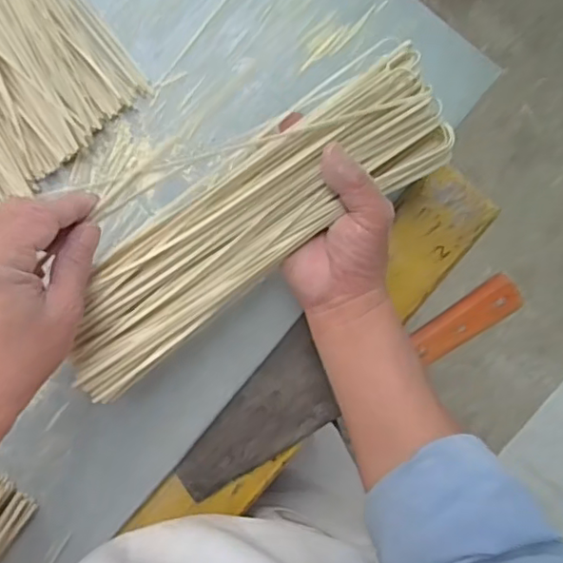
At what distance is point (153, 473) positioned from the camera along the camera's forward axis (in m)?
0.481

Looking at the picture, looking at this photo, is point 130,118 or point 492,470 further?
point 130,118

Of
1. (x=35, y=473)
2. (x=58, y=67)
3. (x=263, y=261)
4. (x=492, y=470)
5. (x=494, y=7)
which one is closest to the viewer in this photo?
(x=492, y=470)

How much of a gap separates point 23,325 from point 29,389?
37mm

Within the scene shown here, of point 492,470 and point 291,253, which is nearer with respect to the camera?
point 492,470

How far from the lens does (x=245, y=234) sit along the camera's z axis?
37.8 cm

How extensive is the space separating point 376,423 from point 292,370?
0.116 m

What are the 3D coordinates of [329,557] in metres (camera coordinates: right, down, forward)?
(0.026, 0.152, 0.327)

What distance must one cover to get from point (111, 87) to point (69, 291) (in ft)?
0.627

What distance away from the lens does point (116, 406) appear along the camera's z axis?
479mm

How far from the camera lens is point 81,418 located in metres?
0.479

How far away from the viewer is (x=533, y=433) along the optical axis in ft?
4.462

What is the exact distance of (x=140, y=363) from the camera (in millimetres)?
384

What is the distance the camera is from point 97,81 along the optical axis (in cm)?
44.6

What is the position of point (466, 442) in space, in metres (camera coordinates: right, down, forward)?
(0.112, 0.097, 0.361)

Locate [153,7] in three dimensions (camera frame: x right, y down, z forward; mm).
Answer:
(-97, -209, 454)

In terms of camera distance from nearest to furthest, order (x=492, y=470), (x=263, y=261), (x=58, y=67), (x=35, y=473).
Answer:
(x=492, y=470) → (x=263, y=261) → (x=58, y=67) → (x=35, y=473)

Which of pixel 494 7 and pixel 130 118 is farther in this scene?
pixel 494 7

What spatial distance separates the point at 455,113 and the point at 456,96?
0.041ft

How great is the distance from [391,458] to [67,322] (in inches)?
8.31

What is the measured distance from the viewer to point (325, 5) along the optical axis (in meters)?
0.452

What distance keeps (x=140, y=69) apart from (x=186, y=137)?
0.061 metres

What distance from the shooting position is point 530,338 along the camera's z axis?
1.353 m
